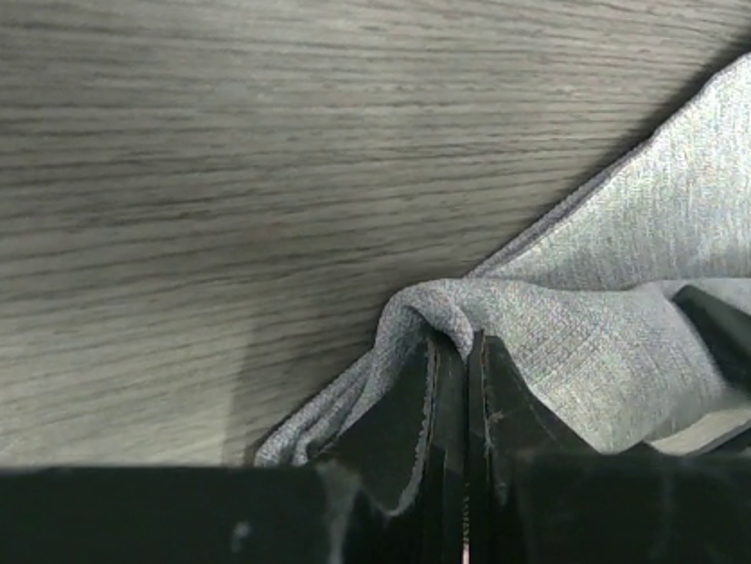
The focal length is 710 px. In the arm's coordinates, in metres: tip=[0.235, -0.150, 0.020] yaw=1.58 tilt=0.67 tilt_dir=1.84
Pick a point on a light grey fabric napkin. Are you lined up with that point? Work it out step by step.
Light grey fabric napkin: at (714, 207)
Where the gripper would land if lowered vertically: (433, 313)
Gap right in the image ≈ 0.094 m
Gap up in the image ≈ -0.011 m (measured in the arm's xy plane; from this camera angle, the point appears above the landing spot)
Image right, in the arm's axes = (cos(yaw), sin(yaw)) = (cos(1.58), sin(1.58)) = (-0.009, 1.000)
Image up, in the arm's axes = (-sin(yaw), cos(yaw)) = (-1.000, -0.009)
Move = gap right × image right + gap up × image up = 0.094 × (-0.009, 1.000) + (-0.011) × (-1.000, -0.009) = (0.010, 0.094) m
Goal = tip + move = (0.235, -0.150) + (0.010, 0.094) = (0.245, -0.056) m
Distance to move = √(0.010² + 0.094²) = 0.095 m
Lined up (within 0.02 m)? 0.095 ≥ 0.02, so no
